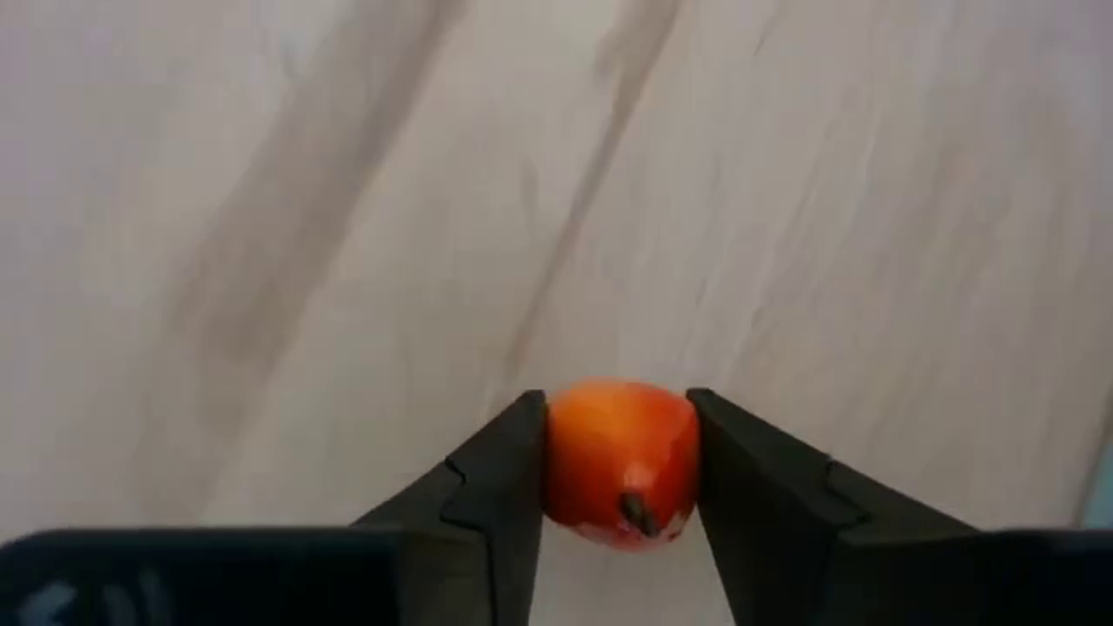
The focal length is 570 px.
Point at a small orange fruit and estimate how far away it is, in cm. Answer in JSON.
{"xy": [623, 461], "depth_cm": 8.4}
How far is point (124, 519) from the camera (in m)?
0.11
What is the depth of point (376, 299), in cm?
12.5
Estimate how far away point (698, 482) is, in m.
0.09
